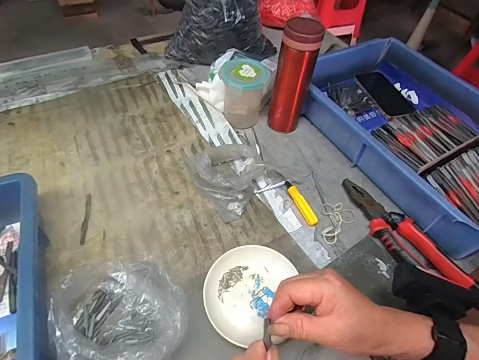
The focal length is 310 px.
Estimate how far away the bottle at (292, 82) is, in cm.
51.8
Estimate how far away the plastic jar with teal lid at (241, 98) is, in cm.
55.0
